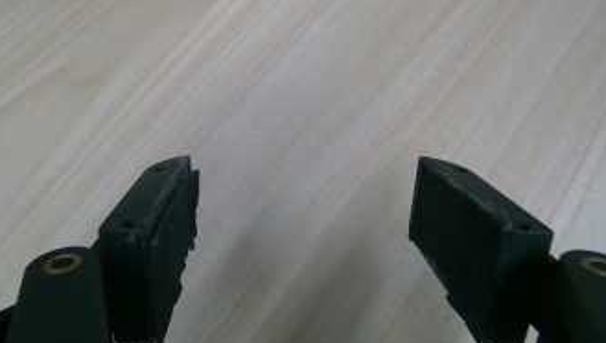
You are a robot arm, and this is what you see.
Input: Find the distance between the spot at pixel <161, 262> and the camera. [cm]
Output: 7.2 centimeters.
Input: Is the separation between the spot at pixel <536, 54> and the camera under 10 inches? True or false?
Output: True.
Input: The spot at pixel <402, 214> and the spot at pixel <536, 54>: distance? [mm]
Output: 81 millimeters.
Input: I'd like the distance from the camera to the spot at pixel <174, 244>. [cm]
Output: 8.1 centimeters.
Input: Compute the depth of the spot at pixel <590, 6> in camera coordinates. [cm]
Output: 15.9 centimeters.
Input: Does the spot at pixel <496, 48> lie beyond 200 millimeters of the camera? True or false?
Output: False.
